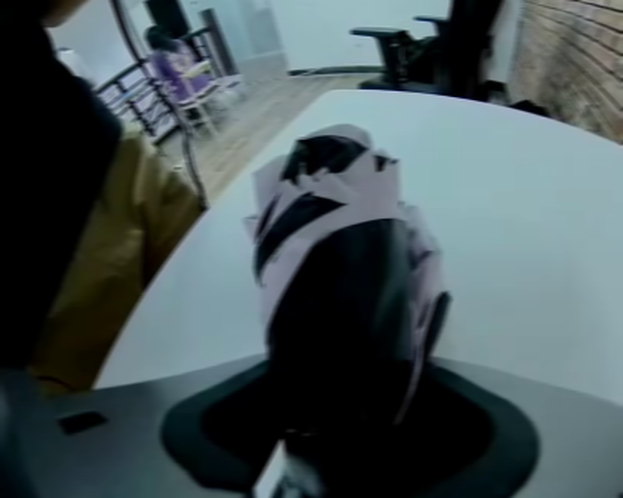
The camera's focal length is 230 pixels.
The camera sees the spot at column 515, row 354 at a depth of 0.09m.
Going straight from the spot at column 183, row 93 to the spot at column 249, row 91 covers 1.05m.
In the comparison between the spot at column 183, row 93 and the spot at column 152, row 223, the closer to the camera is the spot at column 152, row 223.
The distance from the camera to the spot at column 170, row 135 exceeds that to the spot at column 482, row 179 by 2.22m.
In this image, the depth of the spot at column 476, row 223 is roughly 0.13m.
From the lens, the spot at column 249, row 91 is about 2.40m away.
